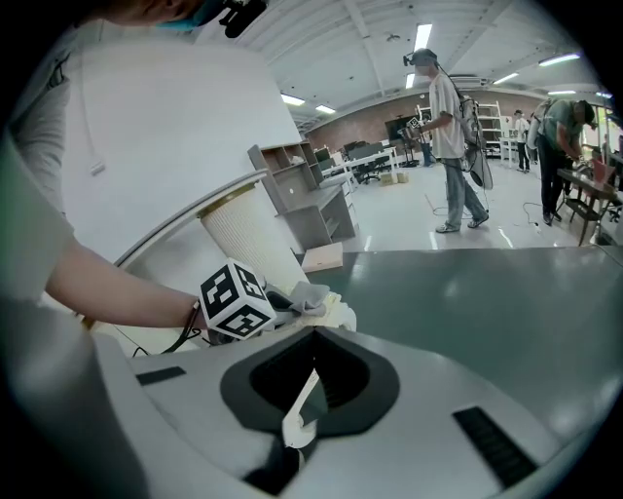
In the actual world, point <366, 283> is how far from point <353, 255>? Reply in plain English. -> It's about 300 millimeters.
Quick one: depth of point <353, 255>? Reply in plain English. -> Depth: 1097 millimeters.
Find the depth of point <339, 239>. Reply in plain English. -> I'd say 1942 millimeters.
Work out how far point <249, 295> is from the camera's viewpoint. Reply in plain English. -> Around 157 millimeters.
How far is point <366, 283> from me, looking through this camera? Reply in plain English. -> Maybe 841 millimeters.
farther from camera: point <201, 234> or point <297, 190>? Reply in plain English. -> Probably point <297, 190>.
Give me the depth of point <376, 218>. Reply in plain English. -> The depth is 2064 millimeters.
